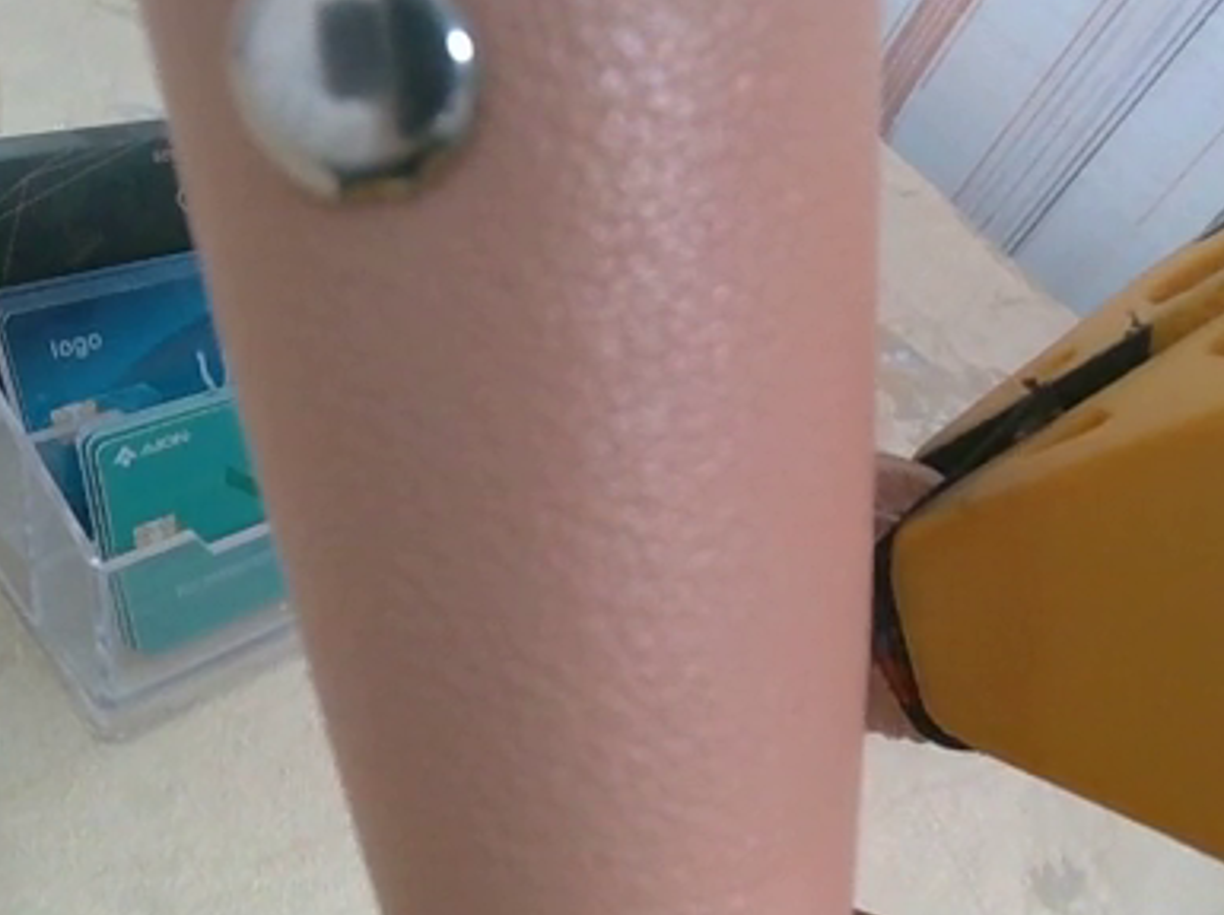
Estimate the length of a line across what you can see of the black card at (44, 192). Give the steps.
Real span ≈ 3.3 cm
Endpoints: (30, 135), (65, 274)
Span in the image = √((65 − 30)² + (274 − 135)²) = 143 px
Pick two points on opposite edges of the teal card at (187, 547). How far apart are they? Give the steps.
Real span ≈ 5.6 cm
Endpoints: (149, 412), (212, 632)
Span in the image = √((212 − 149)² + (632 − 412)²) = 229 px
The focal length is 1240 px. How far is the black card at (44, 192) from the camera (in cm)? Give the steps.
Depth = focal length × real span / span in the image = 1240 × 3.3 / 143 = 28.6 cm
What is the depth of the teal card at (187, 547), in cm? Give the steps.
Depth = focal length × real span / span in the image = 1240 × 5.6 / 229 = 30.3 cm
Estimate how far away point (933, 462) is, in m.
0.087
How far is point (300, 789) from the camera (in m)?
0.298
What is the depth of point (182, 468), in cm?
28.8
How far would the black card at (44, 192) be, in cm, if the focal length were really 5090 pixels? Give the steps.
Depth = focal length × real span / span in the image = 5090 × 3.3 / 143 = 117.5 cm
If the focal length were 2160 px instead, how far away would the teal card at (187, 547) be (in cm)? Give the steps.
Depth = focal length × real span / span in the image = 2160 × 5.6 / 229 = 52.8 cm
